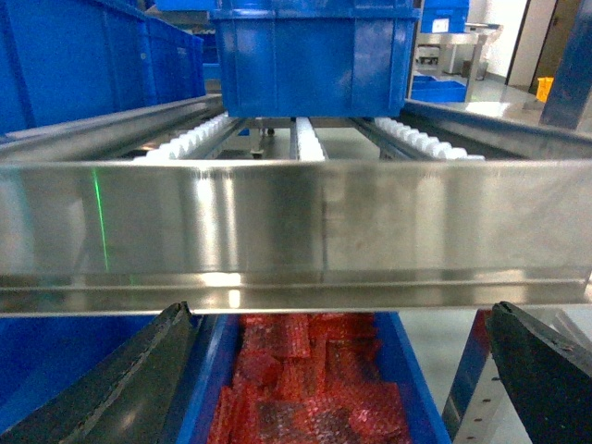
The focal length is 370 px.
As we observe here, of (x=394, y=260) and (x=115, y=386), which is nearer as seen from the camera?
(x=115, y=386)

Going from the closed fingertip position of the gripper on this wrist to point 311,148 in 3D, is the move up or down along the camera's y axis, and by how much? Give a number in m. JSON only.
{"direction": "up", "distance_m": 0.110}

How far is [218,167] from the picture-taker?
219mm

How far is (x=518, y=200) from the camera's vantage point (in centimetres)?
22.8

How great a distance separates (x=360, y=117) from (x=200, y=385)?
21.19 inches

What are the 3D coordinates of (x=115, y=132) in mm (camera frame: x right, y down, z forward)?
(-222, -115, 436)

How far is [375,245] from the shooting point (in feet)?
0.79

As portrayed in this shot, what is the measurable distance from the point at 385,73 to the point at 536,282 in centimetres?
52.1

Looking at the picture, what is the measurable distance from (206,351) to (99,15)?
1.740 feet

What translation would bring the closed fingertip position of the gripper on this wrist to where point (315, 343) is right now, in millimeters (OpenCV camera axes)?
(17, 212, 668)

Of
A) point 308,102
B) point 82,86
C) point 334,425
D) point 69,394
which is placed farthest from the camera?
point 308,102

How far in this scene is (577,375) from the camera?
0.07 meters

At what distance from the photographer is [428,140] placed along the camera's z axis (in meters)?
0.46

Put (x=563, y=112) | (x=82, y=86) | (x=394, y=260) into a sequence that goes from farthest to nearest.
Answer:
(x=82, y=86) → (x=563, y=112) → (x=394, y=260)

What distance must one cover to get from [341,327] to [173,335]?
2.468ft

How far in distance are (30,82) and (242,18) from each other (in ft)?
1.21

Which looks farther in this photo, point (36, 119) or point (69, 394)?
point (36, 119)

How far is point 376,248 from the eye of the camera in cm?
24.1

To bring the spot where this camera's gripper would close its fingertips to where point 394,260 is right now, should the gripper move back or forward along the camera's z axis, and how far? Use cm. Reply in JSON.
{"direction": "forward", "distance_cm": 14.4}

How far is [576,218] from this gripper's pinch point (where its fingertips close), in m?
0.21

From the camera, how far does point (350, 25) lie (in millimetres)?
630

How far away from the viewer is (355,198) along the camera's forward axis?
8.91 inches

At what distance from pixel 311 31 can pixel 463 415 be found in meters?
0.68

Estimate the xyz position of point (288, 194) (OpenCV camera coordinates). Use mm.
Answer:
(-9, -22, 225)

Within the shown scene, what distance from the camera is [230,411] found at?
1.961 ft

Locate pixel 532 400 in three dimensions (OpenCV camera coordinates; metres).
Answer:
(0.052, 0.038, 0.084)

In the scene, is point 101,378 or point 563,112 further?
point 563,112
